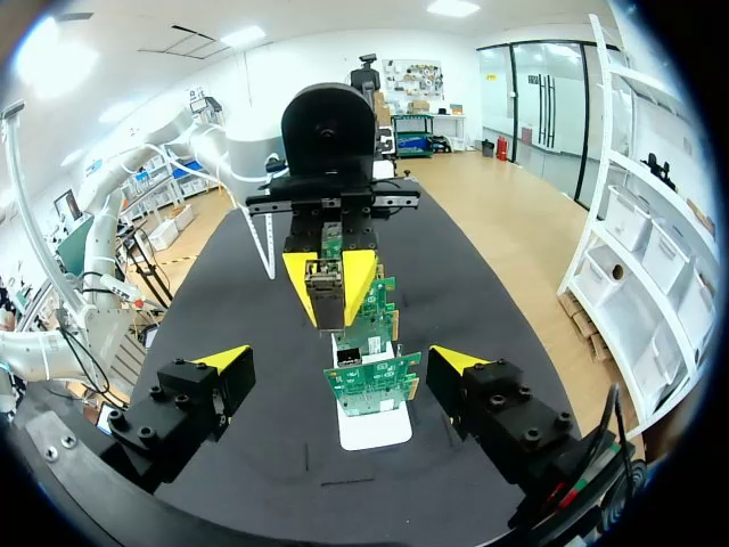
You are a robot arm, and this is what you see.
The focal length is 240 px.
How far does the camera sit from pixel (216, 284)?
Answer:
48 cm.
Tell me if the port at pixel (346, 358) is farther away than pixel (524, 129).
Answer:
No.
Please determine whether pixel (529, 124) is closer to the camera than pixel (255, 459).
Answer:
No.
If I'm looking through this camera, how far away is pixel (191, 222)?
Answer:
287 cm.
Please tell me the depth of pixel (406, 72) as seen from the camera.
Answer:
301 cm.
Find the real distance, not the image one, between pixel (216, 284) and pixel (255, 459).
Answer:
38 cm.
What is the direct line distance between pixel (529, 124) and the port at pixel (346, 358)?
Answer:
452 cm.
Looking at this photo, what's the depth of pixel (168, 286)?
Answer:
179 cm.
